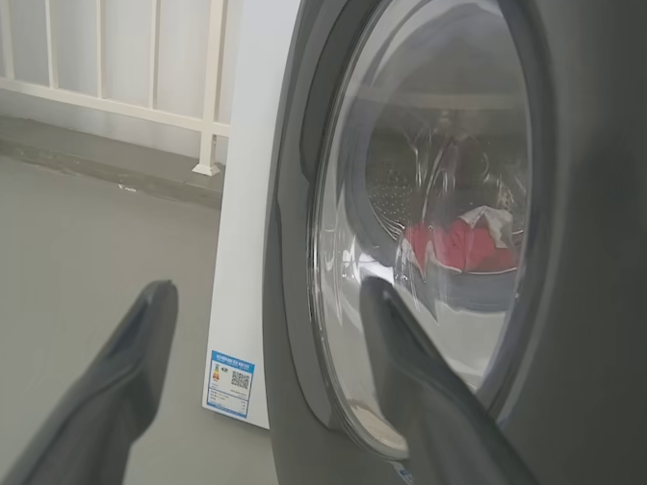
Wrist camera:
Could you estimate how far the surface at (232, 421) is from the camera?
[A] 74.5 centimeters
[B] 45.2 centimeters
[A]

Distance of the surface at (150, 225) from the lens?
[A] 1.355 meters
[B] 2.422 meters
[A]

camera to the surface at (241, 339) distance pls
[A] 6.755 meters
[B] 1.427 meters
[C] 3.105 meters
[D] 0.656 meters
[D]

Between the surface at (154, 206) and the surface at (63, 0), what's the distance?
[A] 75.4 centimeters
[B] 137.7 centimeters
[A]

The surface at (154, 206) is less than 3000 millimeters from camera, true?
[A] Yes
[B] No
[A]

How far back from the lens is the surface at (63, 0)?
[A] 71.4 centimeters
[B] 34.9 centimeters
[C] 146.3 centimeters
[C]

